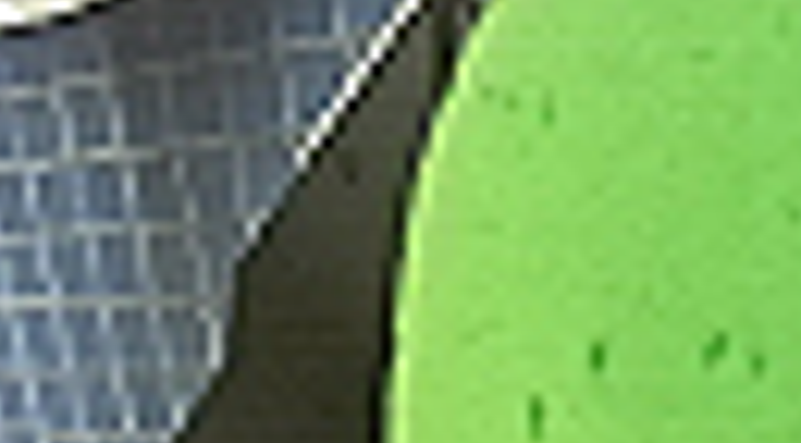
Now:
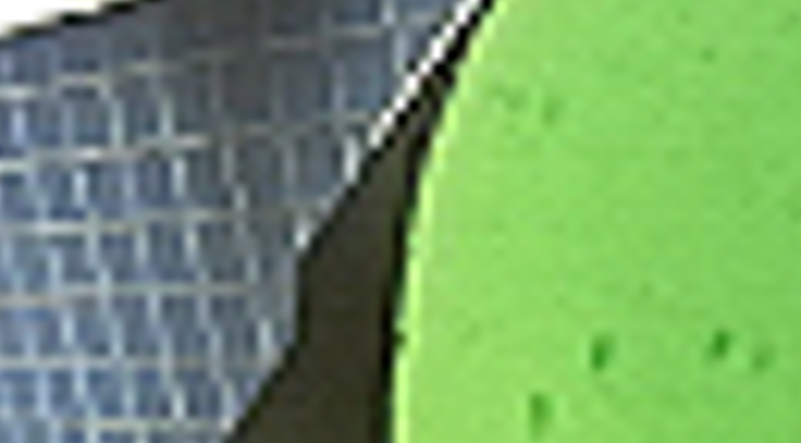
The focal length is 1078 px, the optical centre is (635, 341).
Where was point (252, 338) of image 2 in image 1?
[202, 350]
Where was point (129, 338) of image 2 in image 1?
[80, 350]
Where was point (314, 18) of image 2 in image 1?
[265, 30]
